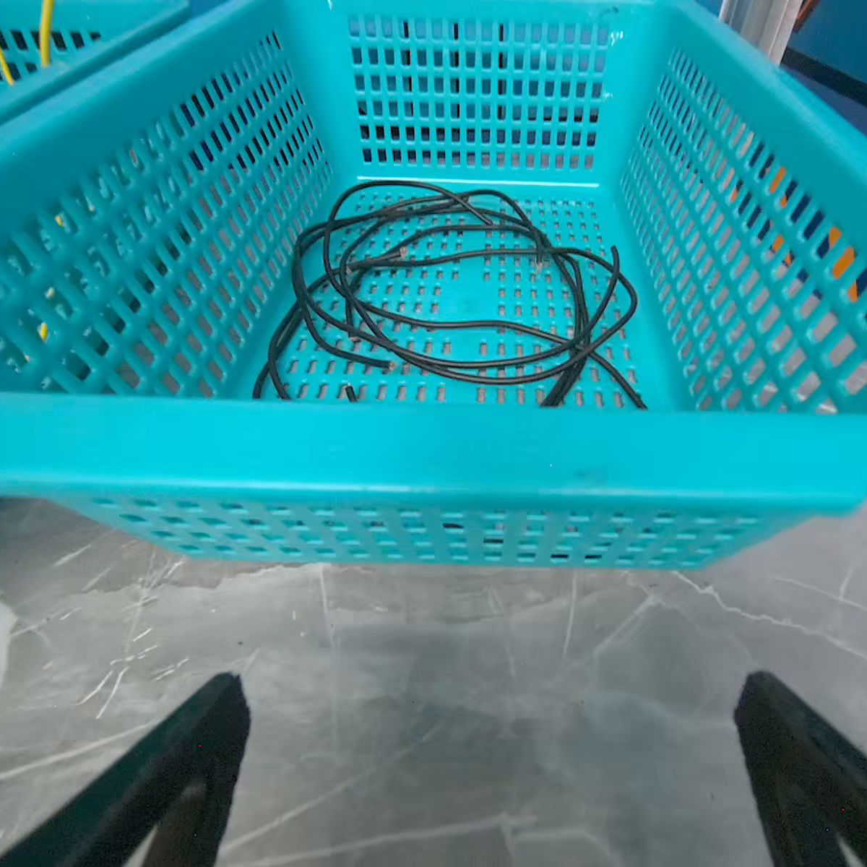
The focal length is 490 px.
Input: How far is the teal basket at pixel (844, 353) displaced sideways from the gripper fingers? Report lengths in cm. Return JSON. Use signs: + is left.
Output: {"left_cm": -10.2}
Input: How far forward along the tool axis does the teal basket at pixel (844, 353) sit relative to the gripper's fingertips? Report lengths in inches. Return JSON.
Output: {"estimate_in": 3.1}
